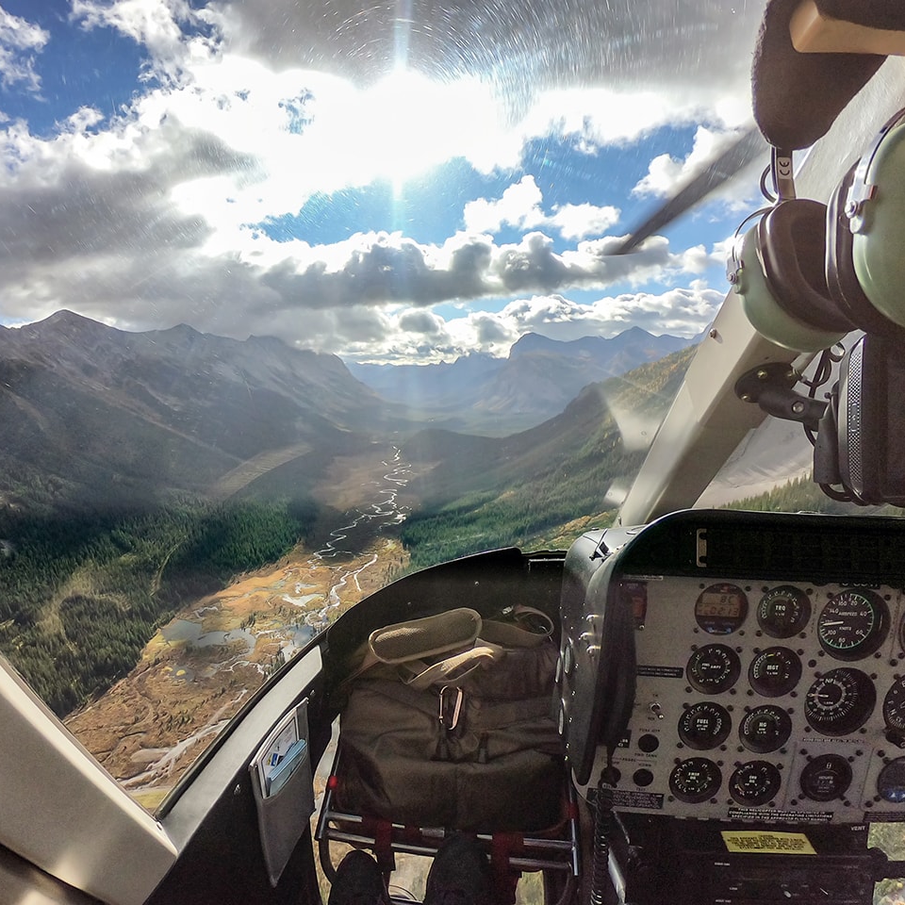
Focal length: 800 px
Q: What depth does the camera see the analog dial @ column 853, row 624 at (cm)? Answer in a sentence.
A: The estimated depth of the analog dial @ column 853, row 624 from the camera is 85.4 centimetres.
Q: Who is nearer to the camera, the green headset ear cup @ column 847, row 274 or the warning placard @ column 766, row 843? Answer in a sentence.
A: Of the green headset ear cup @ column 847, row 274 and the warning placard @ column 766, row 843, the camera is closer to the green headset ear cup.
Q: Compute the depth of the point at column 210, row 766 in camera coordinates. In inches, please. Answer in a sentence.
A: Along the camera's viewing axis, the point at column 210, row 766 is 29.7 inches out.
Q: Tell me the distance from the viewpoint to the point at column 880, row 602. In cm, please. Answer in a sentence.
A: From the lens, the point at column 880, row 602 is about 83.5 centimetres away.
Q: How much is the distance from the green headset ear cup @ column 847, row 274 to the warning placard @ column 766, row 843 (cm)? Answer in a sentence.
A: The actual distance between the green headset ear cup @ column 847, row 274 and the warning placard @ column 766, row 843 is close to 65.8 centimetres.
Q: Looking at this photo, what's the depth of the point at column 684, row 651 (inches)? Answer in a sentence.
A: The estimated depth of the point at column 684, row 651 from the camera is 33.3 inches.
